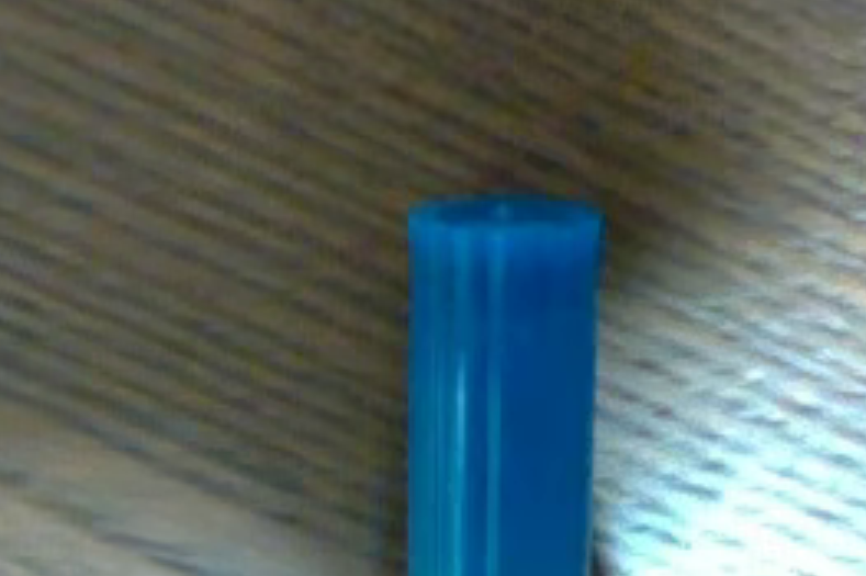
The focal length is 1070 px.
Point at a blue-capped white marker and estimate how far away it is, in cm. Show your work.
Location: (502, 245)
Opposite edges: (409, 548), (587, 548)
Apparent size = 587 - 409 = 178 px
True size ~ 1.4 cm
Depth = focal length * true size / apparent size = 1070 * 1.4 / 178 = 8.4 cm
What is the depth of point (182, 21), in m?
0.082
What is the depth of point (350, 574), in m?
0.096
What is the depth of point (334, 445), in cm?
9.3
